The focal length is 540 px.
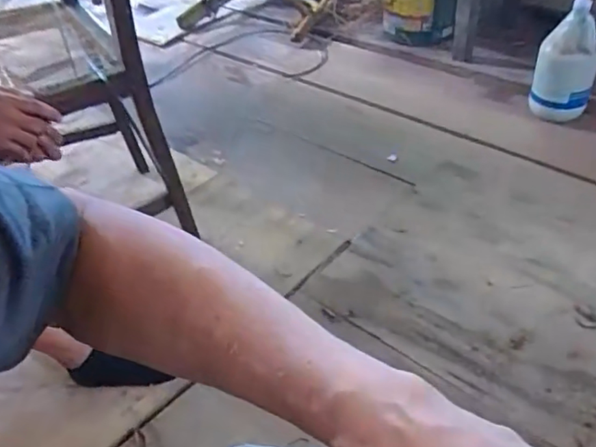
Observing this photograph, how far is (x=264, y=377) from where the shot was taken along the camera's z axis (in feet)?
0.82

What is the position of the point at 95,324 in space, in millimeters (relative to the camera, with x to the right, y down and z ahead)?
(-110, 56, 300)

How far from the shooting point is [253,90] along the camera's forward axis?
1.92 metres

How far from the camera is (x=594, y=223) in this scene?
1.17m

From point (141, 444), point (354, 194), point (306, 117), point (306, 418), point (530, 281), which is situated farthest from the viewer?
point (306, 117)

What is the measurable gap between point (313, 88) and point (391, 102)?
294 millimetres

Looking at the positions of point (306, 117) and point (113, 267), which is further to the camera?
point (306, 117)

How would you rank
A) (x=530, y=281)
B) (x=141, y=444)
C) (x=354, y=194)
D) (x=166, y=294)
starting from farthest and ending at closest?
(x=354, y=194) → (x=530, y=281) → (x=141, y=444) → (x=166, y=294)

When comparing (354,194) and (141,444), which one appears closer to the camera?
(141,444)

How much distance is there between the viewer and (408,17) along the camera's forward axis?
1914 mm

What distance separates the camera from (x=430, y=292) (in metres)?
1.09

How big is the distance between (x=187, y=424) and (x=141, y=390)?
113mm

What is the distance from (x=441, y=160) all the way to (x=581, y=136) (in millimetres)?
380

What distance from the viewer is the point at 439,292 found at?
1090 mm

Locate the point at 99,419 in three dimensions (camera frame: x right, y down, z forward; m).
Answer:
(-0.353, 0.353, 0.970)

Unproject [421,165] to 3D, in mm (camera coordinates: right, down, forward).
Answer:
(328, -151, 1437)

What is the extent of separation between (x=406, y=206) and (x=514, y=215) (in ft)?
0.82

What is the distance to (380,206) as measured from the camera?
131.4 centimetres

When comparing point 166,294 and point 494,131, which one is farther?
point 494,131

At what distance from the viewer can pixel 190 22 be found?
2338mm

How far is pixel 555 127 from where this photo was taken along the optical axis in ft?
4.84

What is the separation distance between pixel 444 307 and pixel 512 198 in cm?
36.4

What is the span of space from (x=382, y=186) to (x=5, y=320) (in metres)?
1.19
